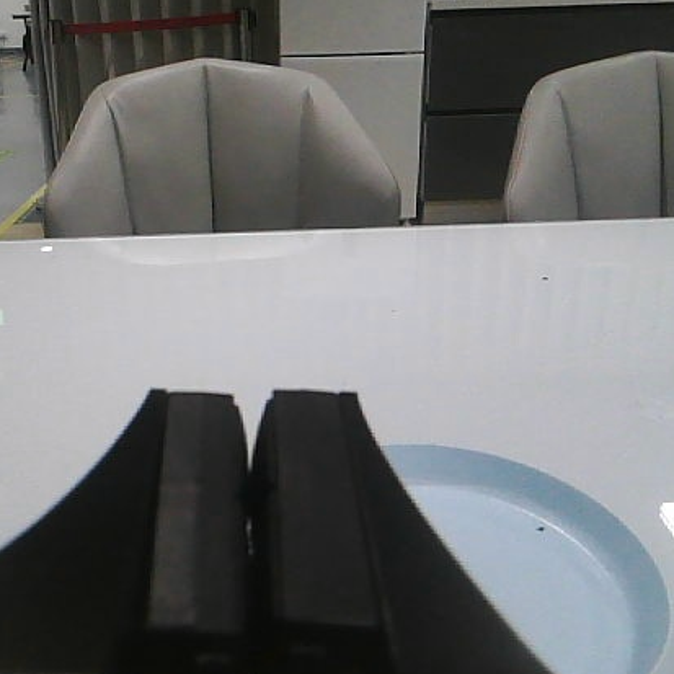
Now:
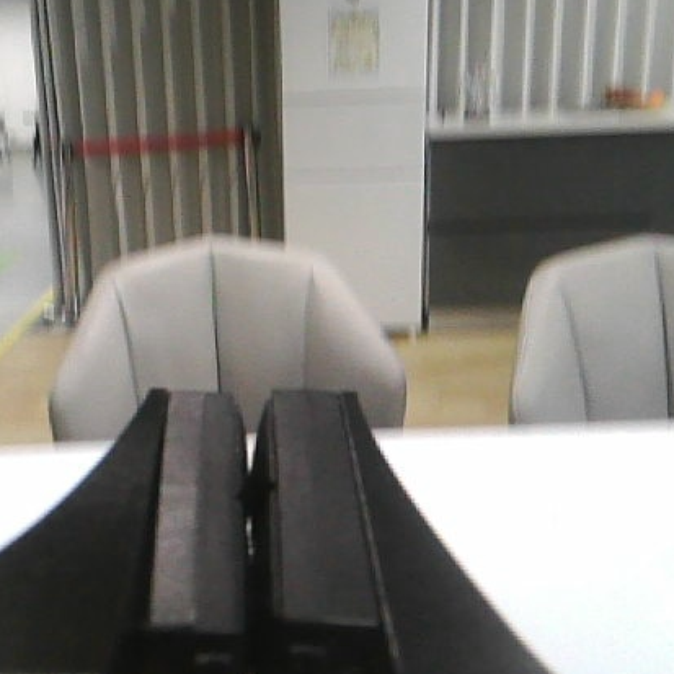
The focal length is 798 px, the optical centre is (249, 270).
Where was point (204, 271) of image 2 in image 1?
[198, 86]
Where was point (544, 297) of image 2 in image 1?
[543, 103]
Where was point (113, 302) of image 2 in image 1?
[105, 114]
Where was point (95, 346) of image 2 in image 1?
[88, 156]
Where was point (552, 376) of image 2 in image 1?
[547, 178]
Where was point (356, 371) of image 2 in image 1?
[351, 183]
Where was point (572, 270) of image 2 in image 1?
[572, 76]
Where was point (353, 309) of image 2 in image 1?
[348, 125]
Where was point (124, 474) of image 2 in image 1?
on the gripper
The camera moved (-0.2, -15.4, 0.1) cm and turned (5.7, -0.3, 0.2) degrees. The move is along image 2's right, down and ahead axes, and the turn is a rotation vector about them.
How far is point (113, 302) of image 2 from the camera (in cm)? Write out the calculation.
Match in image 1: (105, 114)
Lens distortion: small
Without the rotation = (105, 114) rotated by (-5.7, 0.3, -0.2) degrees = (111, 196)
Shift in y = 196 − 302 = -106 px
Pixels from centre = 196 − 270 = -74 px
Depth = (focal length × move down − pixels from centre × move ahead) / shift = (798 × (-15.4) − (-74) × 0.1) / (-106) = (-12289.2 − (-7.4)) / (-106) = -12281.8 / (-106) = 115.9 cm
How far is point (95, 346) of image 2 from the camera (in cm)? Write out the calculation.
Match in image 1: (88, 156)
Lens distortion: small
Without the rotation = (88, 156) rotated by (-5.7, 0.3, -0.2) degrees = (94, 237)
Shift in y = 237 − 346 = -109 px
Pixels from centre = 237 − 270 = -33 px
Depth = (focal length × move down − pixels from centre × move ahead) / shift = (798 × (-15.4) − (-33) × 0.1) / (-109) = (-12289.2 − (-3.3)) / (-109) = -12285.9 / (-109) = 112.7 cm
